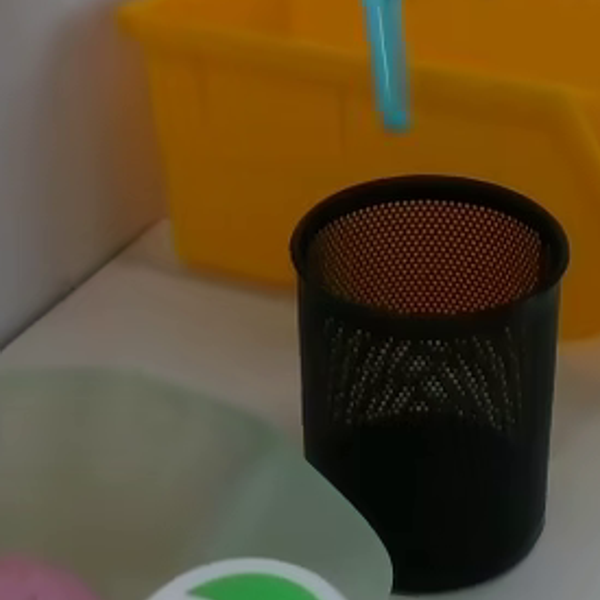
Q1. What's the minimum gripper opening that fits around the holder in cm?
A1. 7.5

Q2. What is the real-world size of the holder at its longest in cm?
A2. 12.9

